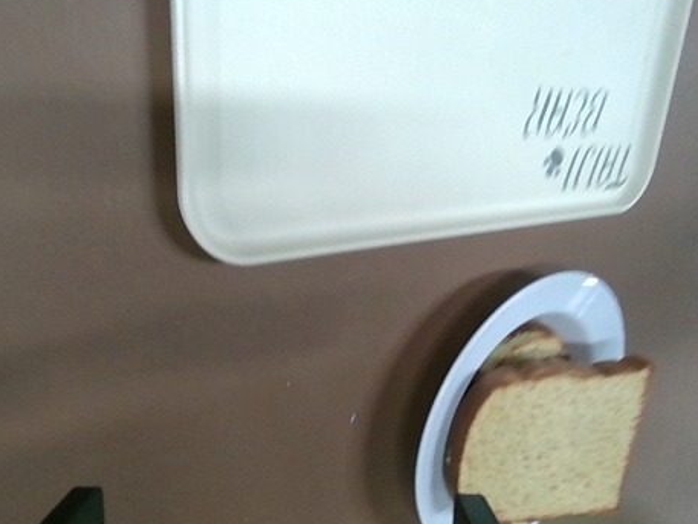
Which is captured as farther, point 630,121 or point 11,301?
point 630,121

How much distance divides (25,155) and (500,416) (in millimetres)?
291

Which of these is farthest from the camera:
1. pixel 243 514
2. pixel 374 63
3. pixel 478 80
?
pixel 478 80

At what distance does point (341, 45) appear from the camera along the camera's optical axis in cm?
29.0

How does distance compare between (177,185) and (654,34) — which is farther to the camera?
(654,34)

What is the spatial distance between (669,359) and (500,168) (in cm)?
36.1

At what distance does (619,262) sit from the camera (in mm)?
497

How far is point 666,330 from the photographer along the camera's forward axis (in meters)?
0.585

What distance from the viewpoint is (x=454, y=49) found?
33.3 cm

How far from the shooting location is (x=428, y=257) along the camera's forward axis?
364mm

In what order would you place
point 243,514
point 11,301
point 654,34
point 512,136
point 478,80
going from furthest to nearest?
point 654,34 > point 512,136 > point 478,80 > point 243,514 > point 11,301

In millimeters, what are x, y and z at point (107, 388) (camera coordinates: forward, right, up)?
(262, -111, -58)

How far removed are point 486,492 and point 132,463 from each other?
22.1 centimetres

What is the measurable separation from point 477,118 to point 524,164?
0.184 ft

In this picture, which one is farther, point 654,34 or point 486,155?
point 654,34

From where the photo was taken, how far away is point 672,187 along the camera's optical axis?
517 mm

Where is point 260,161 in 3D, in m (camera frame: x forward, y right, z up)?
(0.278, -0.042, 0.047)

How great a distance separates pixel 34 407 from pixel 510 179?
0.987 ft

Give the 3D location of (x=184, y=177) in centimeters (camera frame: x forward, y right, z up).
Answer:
(25.3, -7.1, 3.6)

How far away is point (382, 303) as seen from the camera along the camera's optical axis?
0.351 meters

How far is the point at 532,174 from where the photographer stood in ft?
1.306

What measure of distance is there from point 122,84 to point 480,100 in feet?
0.671

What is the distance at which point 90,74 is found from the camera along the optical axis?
229mm
